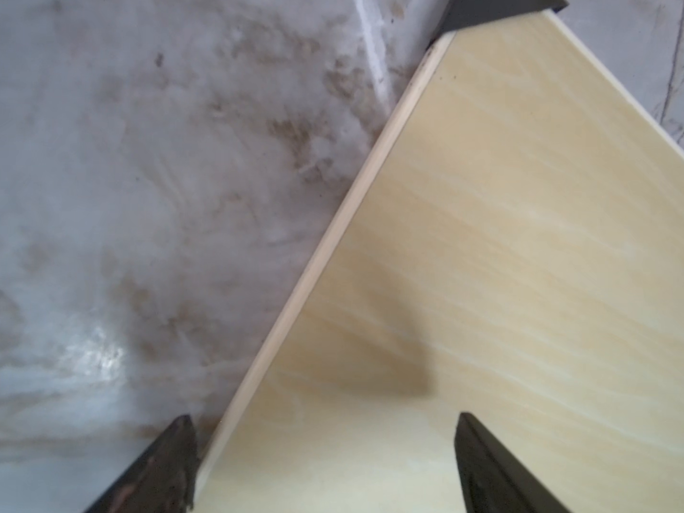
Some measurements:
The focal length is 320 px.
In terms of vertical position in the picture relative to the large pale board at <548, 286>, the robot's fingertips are further down.
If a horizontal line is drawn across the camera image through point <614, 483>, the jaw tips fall above it.
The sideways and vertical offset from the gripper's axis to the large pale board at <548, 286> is 8 cm to the right and 2 cm up.
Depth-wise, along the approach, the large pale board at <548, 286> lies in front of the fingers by 4 cm.
